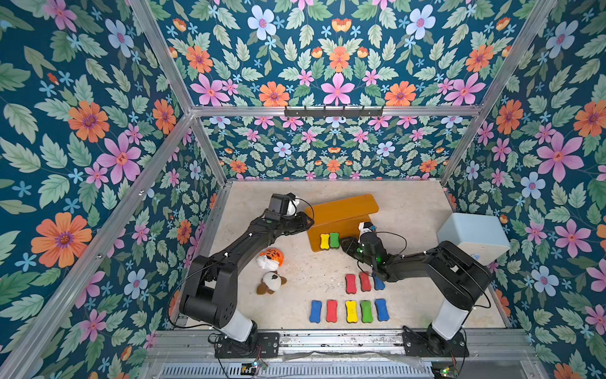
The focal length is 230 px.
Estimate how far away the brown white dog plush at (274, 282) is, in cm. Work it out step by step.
Physical size ~ 9.1 cm
Edge pixels: (261, 282), (286, 282)
Apparent size = 286 - 261 = 25 px
Distance = focal length * physical size / apparent size = 230 * 9.1 / 25 = 83.7 cm
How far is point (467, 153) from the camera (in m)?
1.082
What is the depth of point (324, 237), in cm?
98.8
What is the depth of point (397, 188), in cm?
121.6
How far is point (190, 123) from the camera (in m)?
0.941
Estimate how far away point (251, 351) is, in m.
0.671
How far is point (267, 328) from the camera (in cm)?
79.3
